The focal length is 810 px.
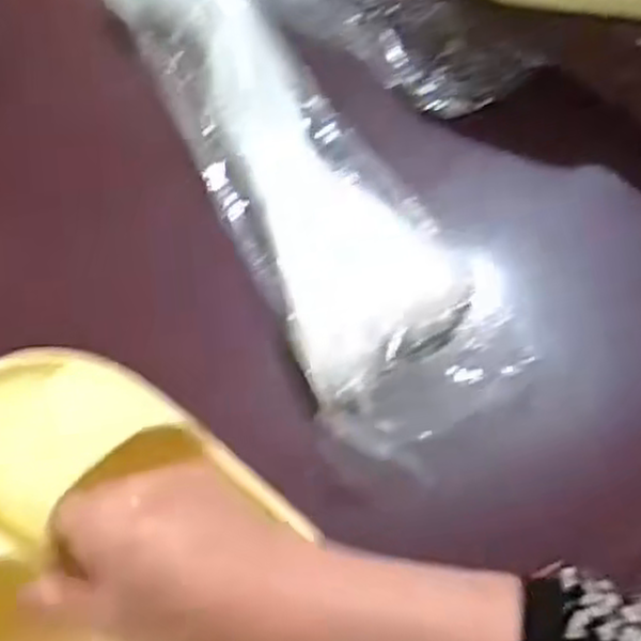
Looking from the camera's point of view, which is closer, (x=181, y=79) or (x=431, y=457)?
(x=431, y=457)

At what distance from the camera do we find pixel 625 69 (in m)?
0.57

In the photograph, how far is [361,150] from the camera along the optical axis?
1.905 ft

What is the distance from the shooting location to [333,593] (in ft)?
1.17

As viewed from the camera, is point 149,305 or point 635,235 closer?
point 635,235

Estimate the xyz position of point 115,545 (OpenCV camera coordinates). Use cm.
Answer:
(-8.8, 9.5, 35.1)

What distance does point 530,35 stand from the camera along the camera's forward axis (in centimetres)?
58.8

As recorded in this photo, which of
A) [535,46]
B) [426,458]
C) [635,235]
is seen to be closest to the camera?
[426,458]

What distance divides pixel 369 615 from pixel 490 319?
21.8cm

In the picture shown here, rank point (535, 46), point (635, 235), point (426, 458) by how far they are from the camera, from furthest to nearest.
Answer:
point (535, 46) → point (635, 235) → point (426, 458)

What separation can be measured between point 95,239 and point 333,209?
0.616 ft

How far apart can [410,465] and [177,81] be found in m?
0.34

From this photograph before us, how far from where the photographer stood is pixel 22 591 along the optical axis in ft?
1.18

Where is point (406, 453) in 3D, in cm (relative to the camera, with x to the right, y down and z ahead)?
(4.7, 7.3, 46.8)

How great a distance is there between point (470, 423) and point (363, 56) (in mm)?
296

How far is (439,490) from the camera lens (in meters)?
0.46

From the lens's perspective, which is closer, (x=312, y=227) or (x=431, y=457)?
(x=431, y=457)

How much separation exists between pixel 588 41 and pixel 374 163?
0.558ft

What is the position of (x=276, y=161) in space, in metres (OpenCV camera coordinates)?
(-0.031, -0.111, 0.561)

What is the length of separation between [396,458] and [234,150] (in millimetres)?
244

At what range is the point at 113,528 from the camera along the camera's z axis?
35.5 cm

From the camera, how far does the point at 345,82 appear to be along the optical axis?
23.88 inches

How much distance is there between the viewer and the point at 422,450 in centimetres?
46.8
